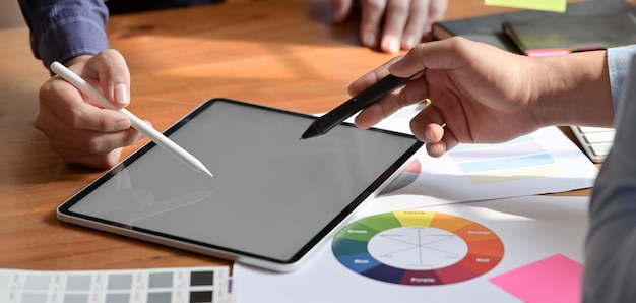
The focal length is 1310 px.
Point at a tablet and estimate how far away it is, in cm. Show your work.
Position in the image: (246, 184)
Edge pixels: (57, 211), (420, 147)
Size in the image = sqrt((420 - 57)^2 + (211 - 147)^2) = 369 px
Physical size ≈ 30.6 cm
Distance from the camera = focal length * physical size / size in the image = 1310 * 30.6 / 369 = 108.6 cm
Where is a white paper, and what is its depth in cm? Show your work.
Position in the image: (495, 167)
Edge pixels: (407, 169), (596, 169)
Size in the image = 596 - 407 = 189 px
Physical size ≈ 16.3 cm
Distance from the camera = focal length * physical size / size in the image = 1310 * 16.3 / 189 = 113.0 cm
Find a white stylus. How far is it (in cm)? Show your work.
Position in the image: (132, 117)
Edge pixels: (51, 64), (211, 174)
Size in the image = sqrt((211 - 51)^2 + (174 - 64)^2) = 194 px
Physical size ≈ 16.3 cm
Distance from the camera = focal length * physical size / size in the image = 1310 * 16.3 / 194 = 110.1 cm
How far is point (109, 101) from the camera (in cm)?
112.5
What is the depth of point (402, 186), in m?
1.104
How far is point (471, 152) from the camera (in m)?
1.165
